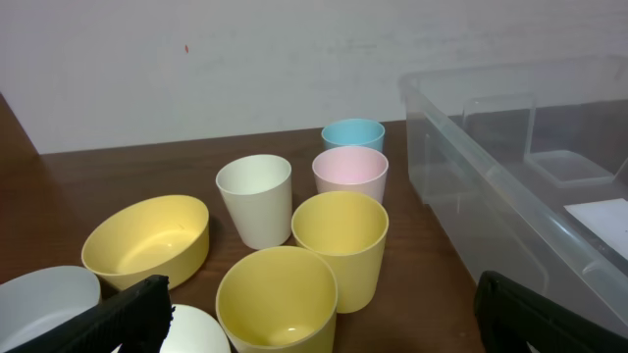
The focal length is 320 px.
Q1. Going sideways, which direction moves the gripper away from the yellow cup at (340, 219): right or left?
Options: left | right
A1. left

Q2. Going by the photo, to move the bowl at (149, 241) to where the pink cup at (349, 167) is, would you go right or left?
Options: left | right
A2. right

Q3. Compared to the bowl at (149, 241), is the pink cup at (349, 167) down or up on screen?
Options: up | down
A3. up

